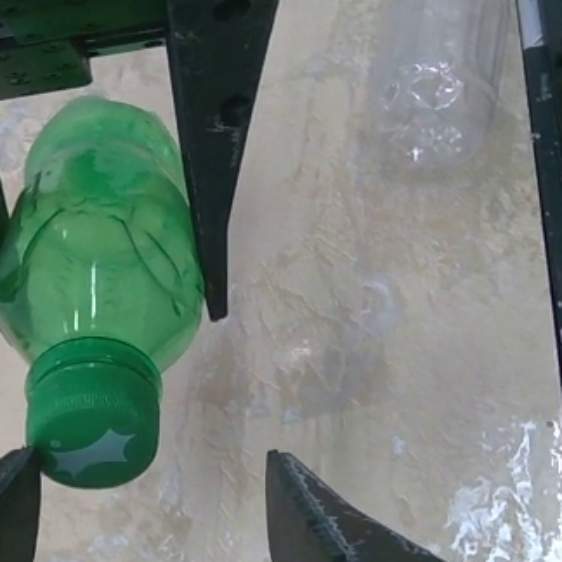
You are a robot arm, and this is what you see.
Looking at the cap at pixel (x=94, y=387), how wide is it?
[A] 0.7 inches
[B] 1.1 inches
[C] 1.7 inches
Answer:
B
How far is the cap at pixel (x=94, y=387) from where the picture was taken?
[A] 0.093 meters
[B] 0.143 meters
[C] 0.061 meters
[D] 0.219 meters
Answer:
B
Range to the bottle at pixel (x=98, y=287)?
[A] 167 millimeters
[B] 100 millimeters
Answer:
A
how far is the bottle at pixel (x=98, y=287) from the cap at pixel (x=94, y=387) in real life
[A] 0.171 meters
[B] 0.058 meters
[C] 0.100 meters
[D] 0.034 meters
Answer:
D
